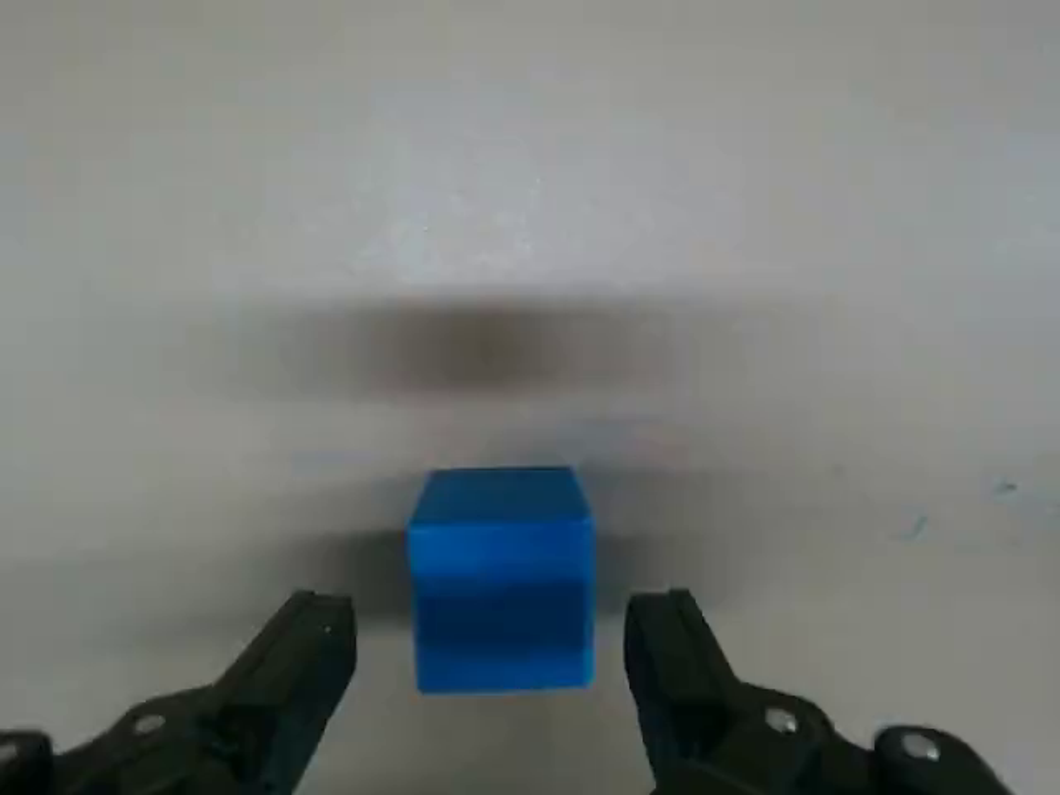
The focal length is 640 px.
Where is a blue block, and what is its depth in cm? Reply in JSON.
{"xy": [502, 573], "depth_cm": 16.5}
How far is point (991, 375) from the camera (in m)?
0.213
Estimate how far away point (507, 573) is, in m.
0.165
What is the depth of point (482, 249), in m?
0.196
